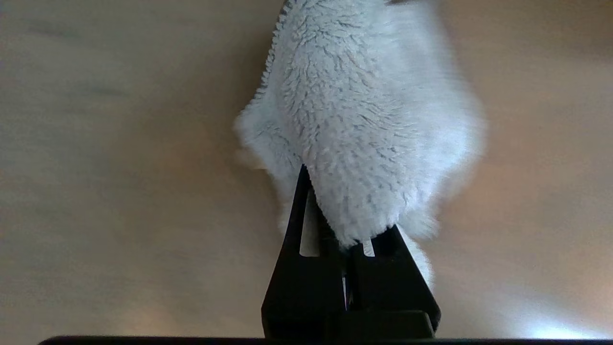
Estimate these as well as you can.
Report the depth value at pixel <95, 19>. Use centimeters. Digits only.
13.0

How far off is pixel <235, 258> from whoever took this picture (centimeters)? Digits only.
17.7

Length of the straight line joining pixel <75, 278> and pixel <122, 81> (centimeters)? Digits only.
9.8

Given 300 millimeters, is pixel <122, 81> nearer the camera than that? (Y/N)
Y

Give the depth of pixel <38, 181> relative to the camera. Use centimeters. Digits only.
13.7

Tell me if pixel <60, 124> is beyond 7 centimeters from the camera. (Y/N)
Y

